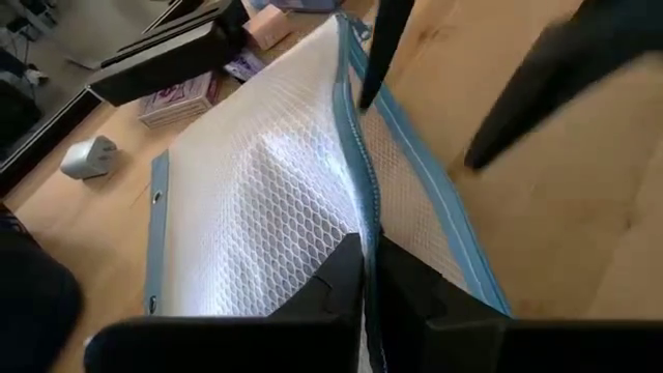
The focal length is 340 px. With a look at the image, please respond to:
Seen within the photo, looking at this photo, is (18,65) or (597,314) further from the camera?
(18,65)

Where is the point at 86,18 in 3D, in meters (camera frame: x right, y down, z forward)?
(-2.476, -1.713, 3.315)

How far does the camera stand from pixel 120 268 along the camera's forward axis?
29.3cm

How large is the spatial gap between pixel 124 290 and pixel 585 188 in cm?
34.5

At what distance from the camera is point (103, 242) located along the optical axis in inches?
12.54

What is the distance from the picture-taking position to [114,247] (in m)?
0.310

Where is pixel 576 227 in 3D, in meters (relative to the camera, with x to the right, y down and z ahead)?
(0.136, 0.021, 0.187)

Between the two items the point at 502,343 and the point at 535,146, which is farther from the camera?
the point at 535,146

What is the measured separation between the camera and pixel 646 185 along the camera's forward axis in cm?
18.5

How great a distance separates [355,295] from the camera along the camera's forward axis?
2.59 inches

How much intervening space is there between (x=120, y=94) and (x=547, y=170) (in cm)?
44.1

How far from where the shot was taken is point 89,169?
14.27 inches

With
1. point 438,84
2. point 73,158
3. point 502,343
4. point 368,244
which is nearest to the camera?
point 502,343

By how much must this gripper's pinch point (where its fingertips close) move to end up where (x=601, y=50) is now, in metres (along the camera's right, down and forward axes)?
(0.079, -0.065, 0.001)

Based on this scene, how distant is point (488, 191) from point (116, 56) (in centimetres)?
44.1

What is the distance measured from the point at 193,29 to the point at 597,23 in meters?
0.368

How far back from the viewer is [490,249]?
0.197 meters

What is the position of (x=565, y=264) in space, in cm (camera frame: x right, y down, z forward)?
(12.5, 4.1, 17.9)

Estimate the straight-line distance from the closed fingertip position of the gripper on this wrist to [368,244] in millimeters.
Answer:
15

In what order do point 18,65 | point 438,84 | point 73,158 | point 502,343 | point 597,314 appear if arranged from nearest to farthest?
point 502,343
point 597,314
point 438,84
point 73,158
point 18,65

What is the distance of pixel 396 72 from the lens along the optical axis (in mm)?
301

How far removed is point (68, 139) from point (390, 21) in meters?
0.497

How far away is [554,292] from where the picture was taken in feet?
0.572

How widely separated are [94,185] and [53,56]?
12.418 ft

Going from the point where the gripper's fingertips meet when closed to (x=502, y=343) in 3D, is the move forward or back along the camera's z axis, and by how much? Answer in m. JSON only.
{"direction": "back", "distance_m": 0.072}

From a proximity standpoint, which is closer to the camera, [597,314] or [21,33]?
[597,314]

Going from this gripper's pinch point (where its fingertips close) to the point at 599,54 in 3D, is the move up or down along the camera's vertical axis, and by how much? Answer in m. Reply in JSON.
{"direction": "up", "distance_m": 0.064}
